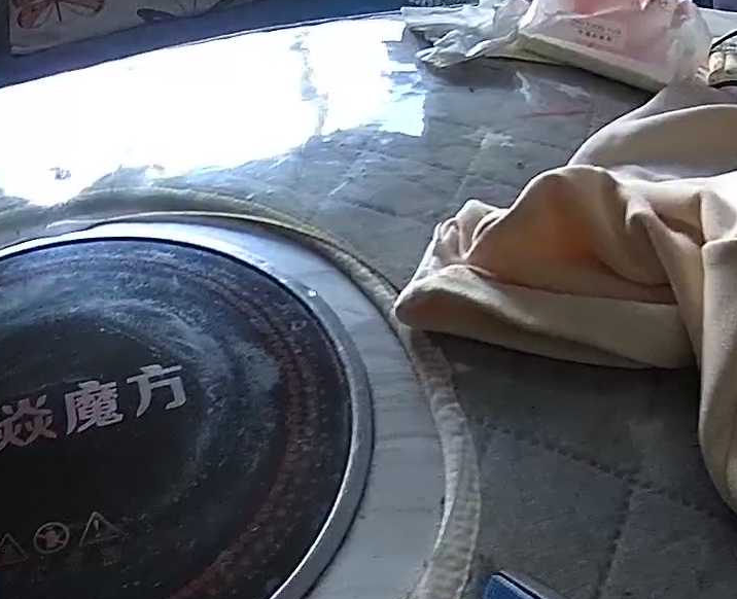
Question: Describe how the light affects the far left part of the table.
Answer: Bright light reflects off the shiny surface there, leaving a washed-out white glare.

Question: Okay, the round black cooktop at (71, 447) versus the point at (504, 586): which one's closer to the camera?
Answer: The point at (504, 586)

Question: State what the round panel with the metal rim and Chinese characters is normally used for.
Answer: Heating or cooking food.

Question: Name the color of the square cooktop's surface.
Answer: The cooktop is round; its surface is black.

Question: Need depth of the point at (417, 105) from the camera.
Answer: 44.6 cm

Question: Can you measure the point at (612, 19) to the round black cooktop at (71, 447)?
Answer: 42.2 cm

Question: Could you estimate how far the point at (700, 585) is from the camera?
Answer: 20.5 cm

